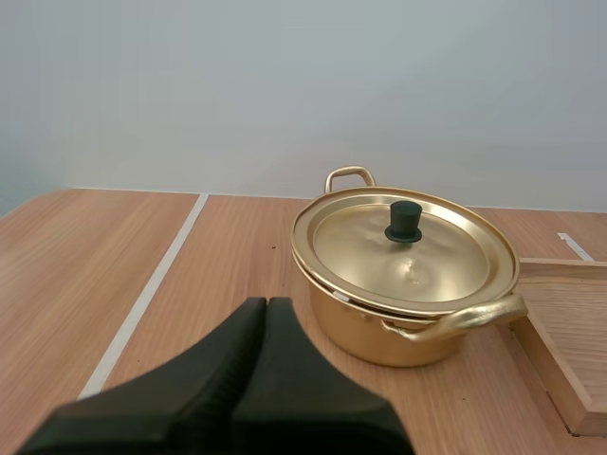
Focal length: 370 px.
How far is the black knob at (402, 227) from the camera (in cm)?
27.5
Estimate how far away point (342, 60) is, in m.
0.409
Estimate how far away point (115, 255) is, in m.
0.380
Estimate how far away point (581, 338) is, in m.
0.291
